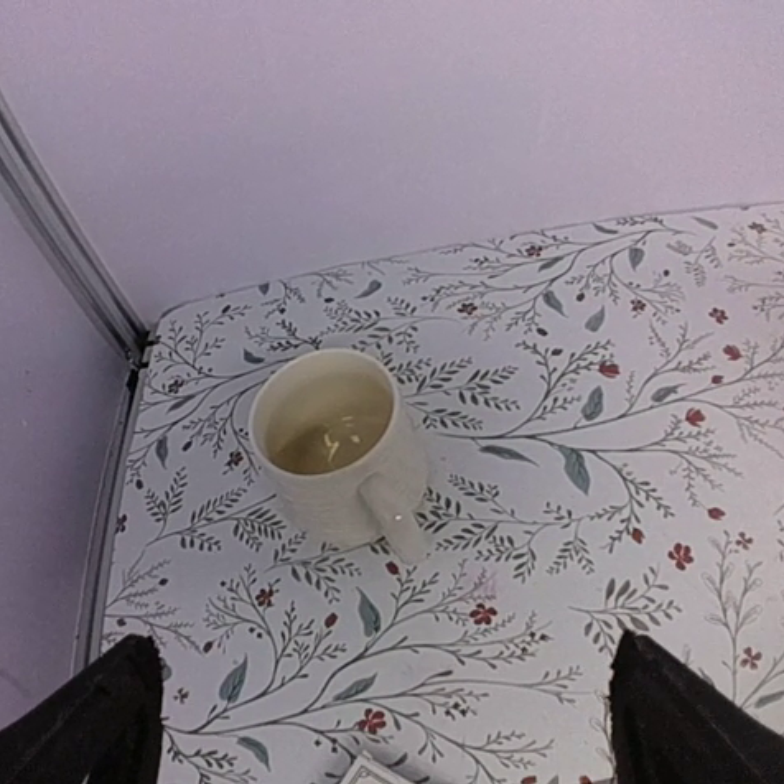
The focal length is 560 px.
The cream mug at 361,470, relative to the gripper: left side or right side?
Answer:
left
How far is the cream mug at 361,470 from where the picture was taken?
Answer:
29.1 centimeters
